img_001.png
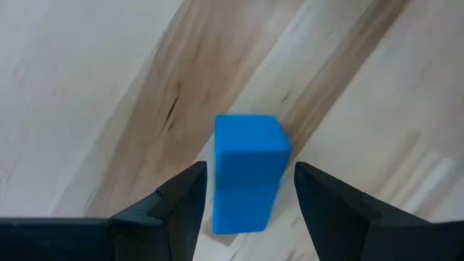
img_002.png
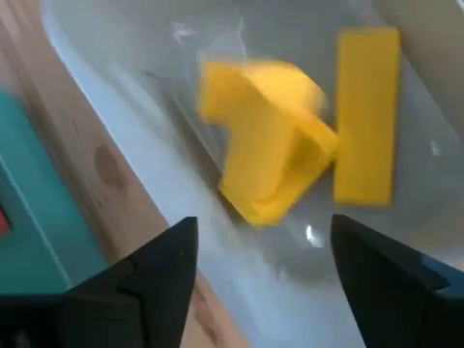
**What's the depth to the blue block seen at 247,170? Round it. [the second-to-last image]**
10 centimeters or so.

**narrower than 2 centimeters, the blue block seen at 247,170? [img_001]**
no

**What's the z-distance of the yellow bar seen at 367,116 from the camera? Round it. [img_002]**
Maybe 16 centimeters.

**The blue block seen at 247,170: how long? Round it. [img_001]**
It comes to about 6 centimeters.

